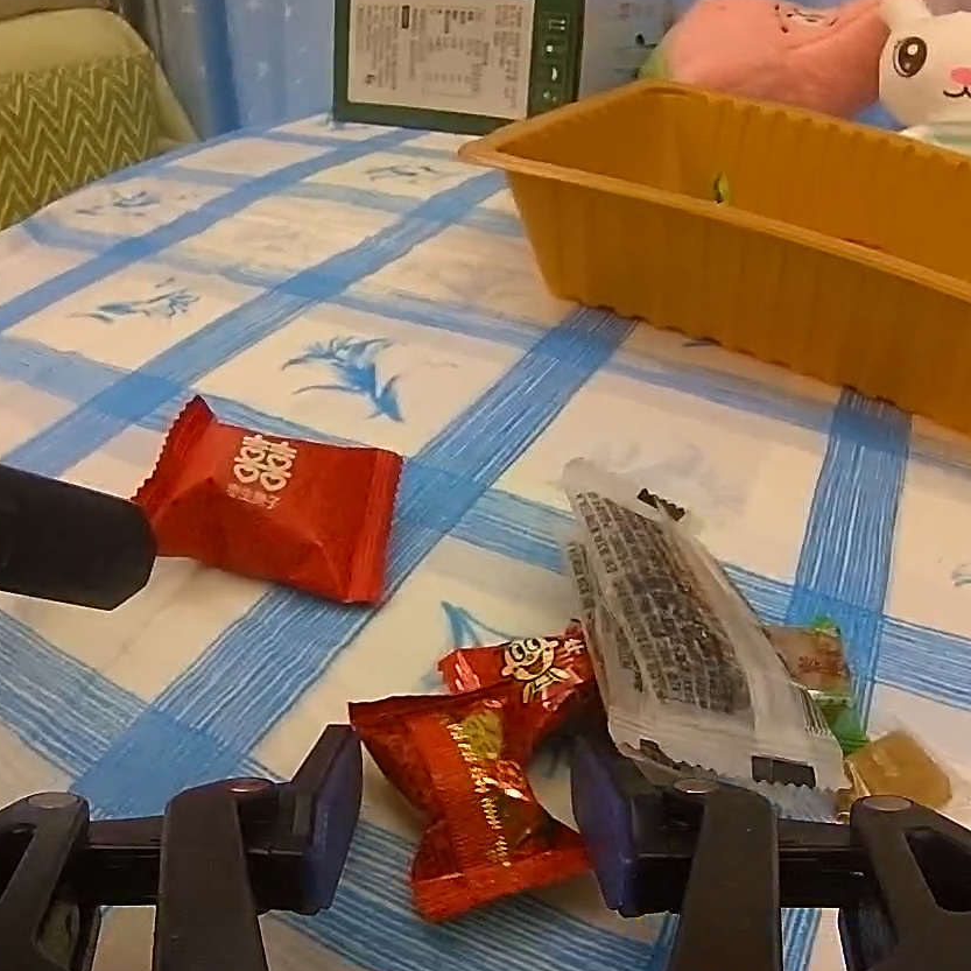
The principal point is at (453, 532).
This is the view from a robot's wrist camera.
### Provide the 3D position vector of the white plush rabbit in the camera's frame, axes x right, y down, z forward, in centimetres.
(30.8, -27.9, 41.5)

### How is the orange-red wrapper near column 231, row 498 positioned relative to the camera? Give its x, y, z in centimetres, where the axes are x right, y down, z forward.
(-5.7, -1.0, 20.8)

